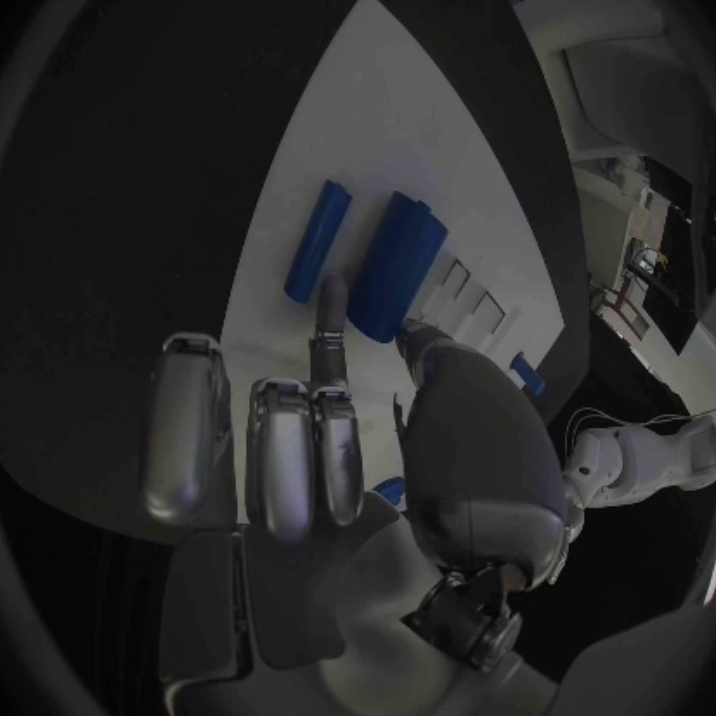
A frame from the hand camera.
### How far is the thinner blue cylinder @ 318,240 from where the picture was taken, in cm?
I'd estimate 10.5 cm.

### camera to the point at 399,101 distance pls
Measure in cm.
The point at 399,101 sits about 9.1 cm away.

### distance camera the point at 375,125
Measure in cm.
I'd say 9.5 cm.

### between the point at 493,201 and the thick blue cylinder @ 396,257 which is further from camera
Probably the point at 493,201.

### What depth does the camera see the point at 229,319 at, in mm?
About 124 mm from the camera.

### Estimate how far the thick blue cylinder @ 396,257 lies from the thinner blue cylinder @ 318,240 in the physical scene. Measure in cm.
Approximately 3.9 cm.

